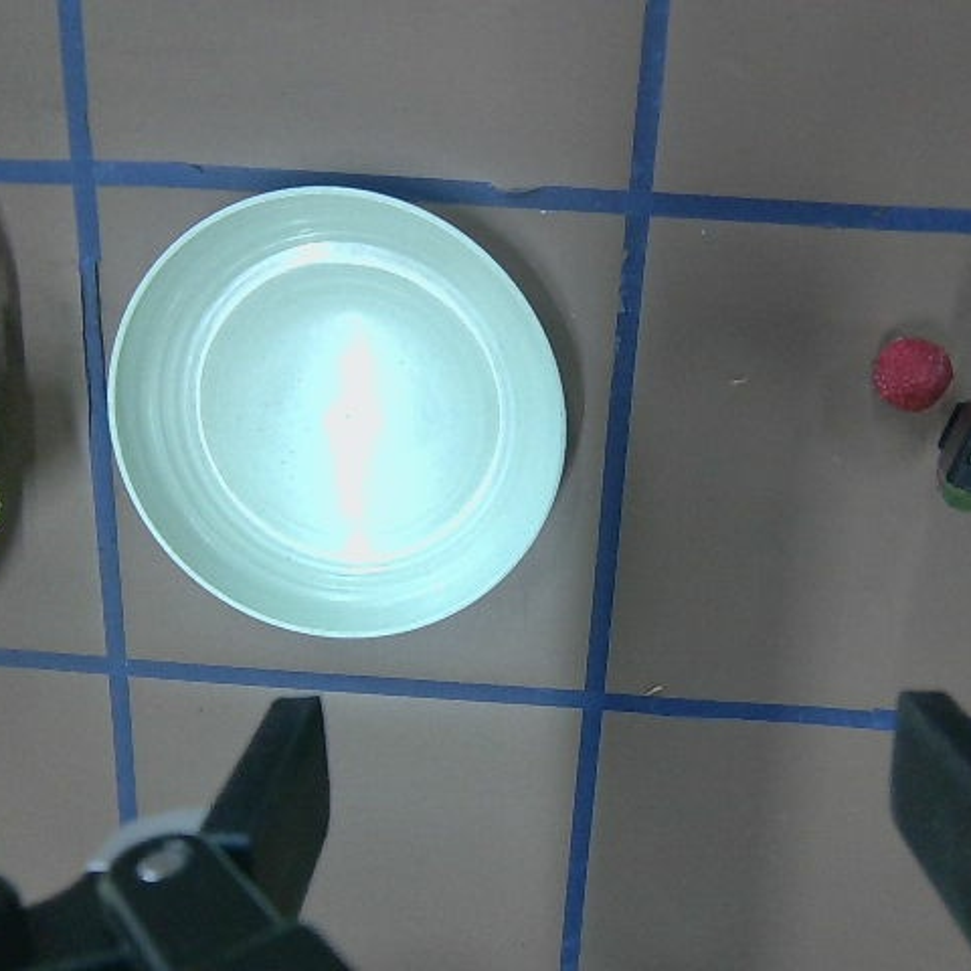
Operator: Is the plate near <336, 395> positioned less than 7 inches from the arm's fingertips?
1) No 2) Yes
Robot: 1
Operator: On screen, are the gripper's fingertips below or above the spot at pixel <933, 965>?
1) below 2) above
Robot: 2
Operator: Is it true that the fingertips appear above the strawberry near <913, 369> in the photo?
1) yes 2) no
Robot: 2
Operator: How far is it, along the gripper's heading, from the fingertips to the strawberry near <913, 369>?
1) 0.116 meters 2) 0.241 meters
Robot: 2
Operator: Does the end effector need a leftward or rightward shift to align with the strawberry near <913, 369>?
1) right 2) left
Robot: 1
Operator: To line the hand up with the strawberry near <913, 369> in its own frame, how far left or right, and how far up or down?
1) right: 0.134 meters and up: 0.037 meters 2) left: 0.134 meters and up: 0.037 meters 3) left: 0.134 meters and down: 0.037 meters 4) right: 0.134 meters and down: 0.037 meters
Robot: 1
